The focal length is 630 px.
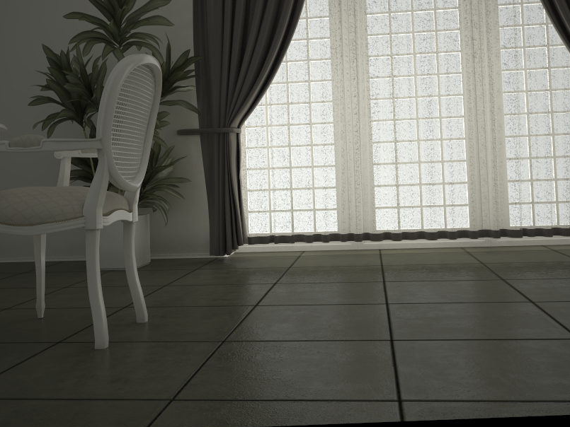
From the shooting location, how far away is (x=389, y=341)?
2.17 m

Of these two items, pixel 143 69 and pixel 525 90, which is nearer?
pixel 143 69

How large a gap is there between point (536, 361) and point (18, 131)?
4314mm

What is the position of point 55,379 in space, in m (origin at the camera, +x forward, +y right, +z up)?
(1.91, -0.67, -0.49)

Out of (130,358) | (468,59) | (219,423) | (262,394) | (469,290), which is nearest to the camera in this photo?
(219,423)

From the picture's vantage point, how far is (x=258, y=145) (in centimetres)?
463

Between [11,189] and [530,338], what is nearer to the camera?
[530,338]

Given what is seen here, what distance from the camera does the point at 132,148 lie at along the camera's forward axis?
2433mm

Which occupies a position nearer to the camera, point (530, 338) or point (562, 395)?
point (562, 395)

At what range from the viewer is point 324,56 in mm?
4495

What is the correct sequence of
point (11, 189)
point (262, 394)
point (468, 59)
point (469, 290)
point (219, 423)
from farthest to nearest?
point (468, 59) → point (469, 290) → point (11, 189) → point (262, 394) → point (219, 423)

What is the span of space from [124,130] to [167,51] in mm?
2136

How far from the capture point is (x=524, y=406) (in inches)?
60.6

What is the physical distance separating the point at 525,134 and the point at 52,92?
3.60 meters

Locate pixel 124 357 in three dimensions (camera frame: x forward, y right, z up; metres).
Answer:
(2.11, -0.53, -0.47)

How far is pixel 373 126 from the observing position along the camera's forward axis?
4466mm

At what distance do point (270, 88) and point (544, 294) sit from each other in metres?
2.49

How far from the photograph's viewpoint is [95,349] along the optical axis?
2.23 meters

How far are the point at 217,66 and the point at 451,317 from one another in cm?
268

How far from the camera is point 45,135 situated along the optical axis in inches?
193

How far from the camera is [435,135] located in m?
4.48

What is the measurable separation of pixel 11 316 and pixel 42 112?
8.18 ft

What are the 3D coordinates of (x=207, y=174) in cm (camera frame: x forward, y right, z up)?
(459, -57, 28)
